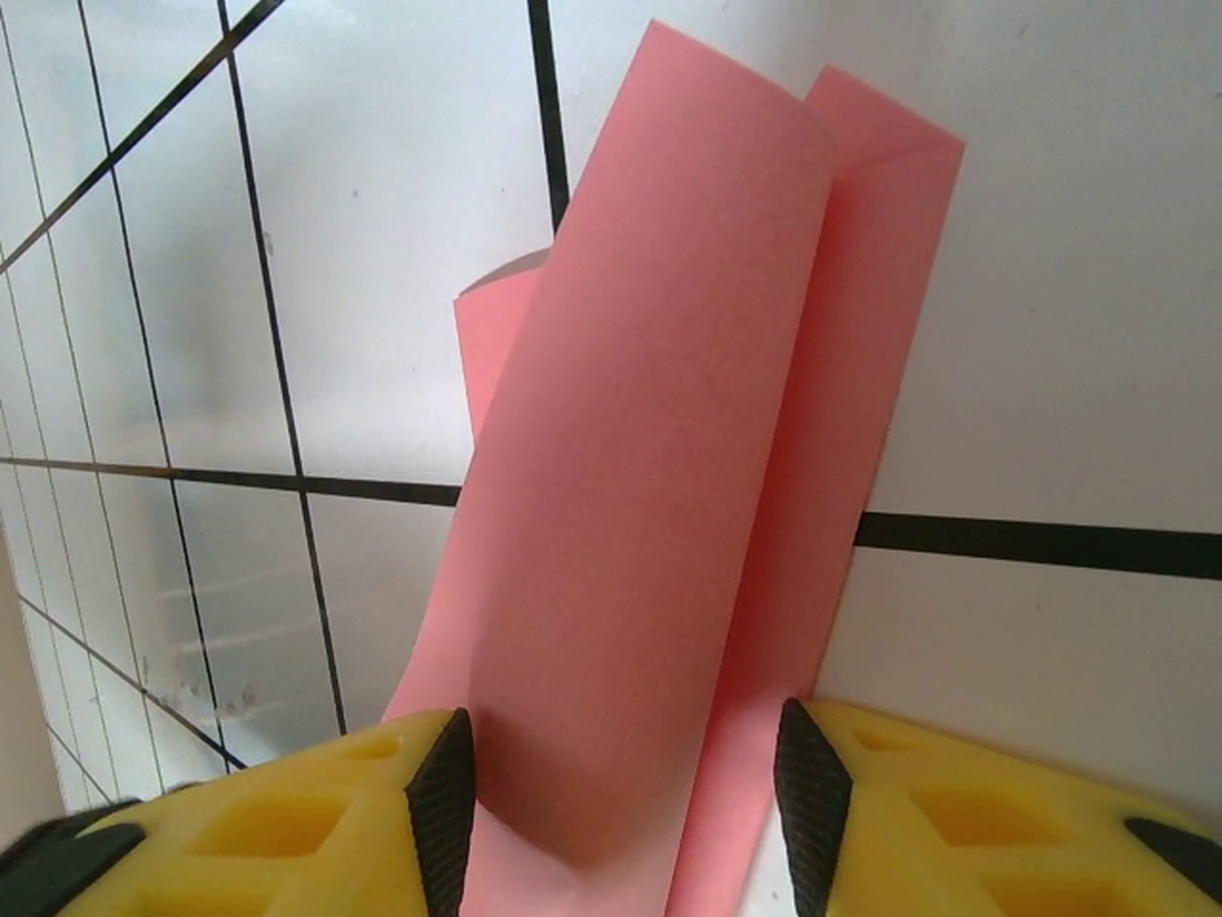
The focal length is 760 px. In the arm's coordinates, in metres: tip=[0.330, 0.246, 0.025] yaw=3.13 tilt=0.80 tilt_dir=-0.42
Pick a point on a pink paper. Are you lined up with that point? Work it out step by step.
Pink paper: at (587, 587)
Where the gripper would land if lowered vertically: (627, 745)
Error right in the image ≈ -0.001 m
Error up in the image ≈ 0.021 m
Image right, in the arm's axes = (cos(yaw), sin(yaw)) = (cos(3.13), sin(3.13)) = (-1.000, 0.012)
Image up, in the arm's axes = (-sin(yaw), cos(yaw)) = (-0.012, -1.000)
Move = error right × image right + error up × image up = -0.001 × (-1.000, 0.012) + 0.021 × (-0.012, -1.000) = (0.001, -0.021) m
Target = tip + move = (0.330, 0.246) + (0.001, -0.021) = (0.331, 0.225) m
Distance to move = √(0.001² + (-0.021)²) = 0.021 m
Lined up (within 0.02 m)? 0.021 ≥ 0.02, so no
